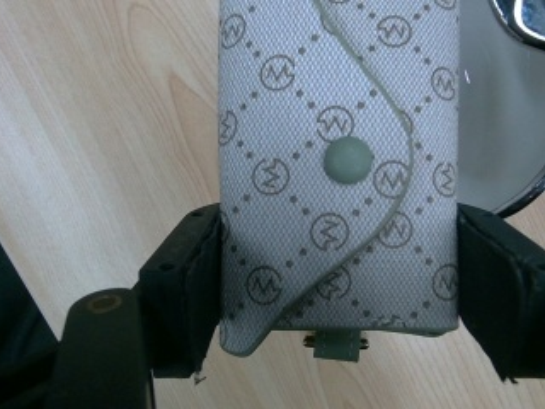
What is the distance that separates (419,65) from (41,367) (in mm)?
93

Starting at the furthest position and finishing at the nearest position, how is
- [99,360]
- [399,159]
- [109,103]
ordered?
1. [109,103]
2. [399,159]
3. [99,360]

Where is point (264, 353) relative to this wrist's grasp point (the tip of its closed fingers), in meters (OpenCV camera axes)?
(-0.023, 0.084, 0.114)

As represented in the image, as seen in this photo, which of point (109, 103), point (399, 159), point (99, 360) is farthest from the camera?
point (109, 103)

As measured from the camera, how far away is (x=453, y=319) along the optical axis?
8.1 centimetres

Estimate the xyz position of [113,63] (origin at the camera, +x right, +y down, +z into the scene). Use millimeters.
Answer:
(-88, -78, 214)

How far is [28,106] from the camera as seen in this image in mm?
217

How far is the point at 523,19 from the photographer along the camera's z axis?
0.304 ft

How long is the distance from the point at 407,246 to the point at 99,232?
19.2 cm

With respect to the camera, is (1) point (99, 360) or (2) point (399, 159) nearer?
(1) point (99, 360)

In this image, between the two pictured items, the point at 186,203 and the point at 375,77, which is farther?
the point at 186,203

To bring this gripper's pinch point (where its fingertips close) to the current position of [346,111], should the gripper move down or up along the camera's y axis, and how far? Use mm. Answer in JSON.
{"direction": "up", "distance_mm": 26}

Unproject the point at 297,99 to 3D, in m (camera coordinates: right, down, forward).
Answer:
(0.005, -0.022, 0.079)

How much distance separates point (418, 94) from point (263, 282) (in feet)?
0.178

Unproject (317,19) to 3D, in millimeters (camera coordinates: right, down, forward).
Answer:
(10, -40, 80)

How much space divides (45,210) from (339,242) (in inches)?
7.93

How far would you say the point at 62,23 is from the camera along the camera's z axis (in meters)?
0.213

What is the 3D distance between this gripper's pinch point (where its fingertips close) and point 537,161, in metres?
0.070

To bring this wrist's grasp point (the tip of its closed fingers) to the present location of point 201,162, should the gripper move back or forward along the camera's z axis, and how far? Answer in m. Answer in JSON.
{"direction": "forward", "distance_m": 0.106}

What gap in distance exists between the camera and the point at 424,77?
0.262ft

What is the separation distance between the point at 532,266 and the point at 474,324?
0.075ft

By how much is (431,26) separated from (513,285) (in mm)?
58

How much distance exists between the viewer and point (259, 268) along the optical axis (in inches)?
3.30

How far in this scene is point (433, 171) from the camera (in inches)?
3.11

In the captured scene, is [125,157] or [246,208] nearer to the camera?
[246,208]

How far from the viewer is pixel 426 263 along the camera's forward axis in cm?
7.9

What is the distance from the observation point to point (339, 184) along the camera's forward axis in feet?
0.259
